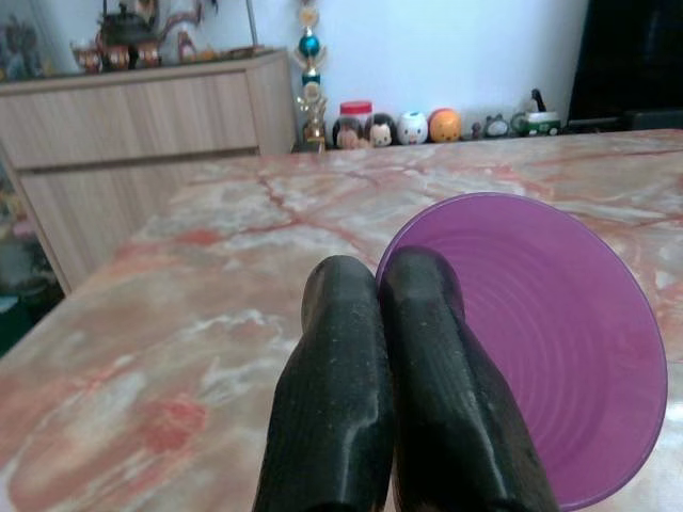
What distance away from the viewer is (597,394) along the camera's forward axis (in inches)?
4.53

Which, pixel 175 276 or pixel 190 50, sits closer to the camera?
pixel 175 276

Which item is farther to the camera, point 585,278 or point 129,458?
point 129,458

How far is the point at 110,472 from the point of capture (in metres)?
0.239

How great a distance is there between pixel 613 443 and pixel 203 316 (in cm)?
32.0

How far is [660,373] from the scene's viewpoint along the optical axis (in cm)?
10.6

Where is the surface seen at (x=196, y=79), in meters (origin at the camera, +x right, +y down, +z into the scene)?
(-0.296, -0.364, 0.874)

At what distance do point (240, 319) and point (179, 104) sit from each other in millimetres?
704

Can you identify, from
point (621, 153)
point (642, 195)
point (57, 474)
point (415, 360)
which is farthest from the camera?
point (621, 153)

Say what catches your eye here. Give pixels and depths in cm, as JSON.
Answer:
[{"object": "purple cup", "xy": [555, 341], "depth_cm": 12.7}]

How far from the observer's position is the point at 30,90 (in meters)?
0.893

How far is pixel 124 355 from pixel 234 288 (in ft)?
0.360

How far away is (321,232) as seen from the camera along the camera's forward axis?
19.64 inches

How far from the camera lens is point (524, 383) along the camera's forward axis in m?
0.128

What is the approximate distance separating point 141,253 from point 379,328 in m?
0.478

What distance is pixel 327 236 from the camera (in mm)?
489

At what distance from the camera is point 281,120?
1.152 meters

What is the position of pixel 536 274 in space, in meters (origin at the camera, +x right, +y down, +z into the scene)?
(0.058, 0.005, 0.129)
